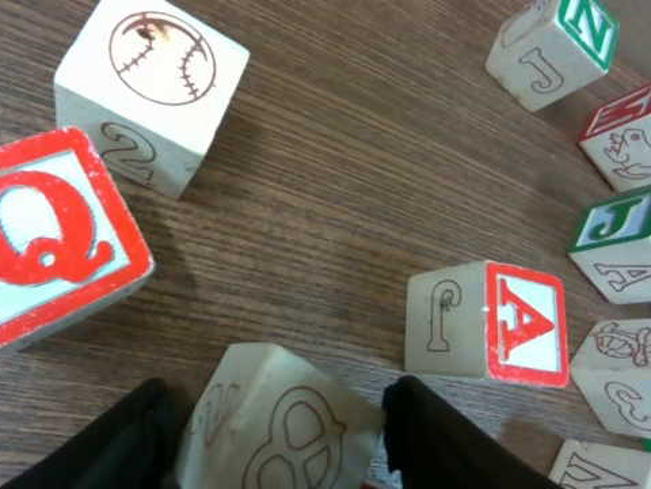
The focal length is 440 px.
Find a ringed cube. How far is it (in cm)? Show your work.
Position in the image: (487, 319)
Opposite edges: (484, 376), (494, 262)
Size in pixels = √((494 − 484)² + (376 − 262)²) = 114 px
True size ≈ 2.9 cm
Distance from the camera = focal length × true size ÷ size in pixels = 440 × 2.9 ÷ 114 = 11.2 cm
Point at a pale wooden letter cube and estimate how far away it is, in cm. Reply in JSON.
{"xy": [281, 432], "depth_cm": 8.3}
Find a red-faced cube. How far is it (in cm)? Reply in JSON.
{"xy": [19, 219], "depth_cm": 7.2}
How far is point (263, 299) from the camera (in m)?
0.118
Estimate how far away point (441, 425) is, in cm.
7.0
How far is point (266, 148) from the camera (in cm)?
12.9
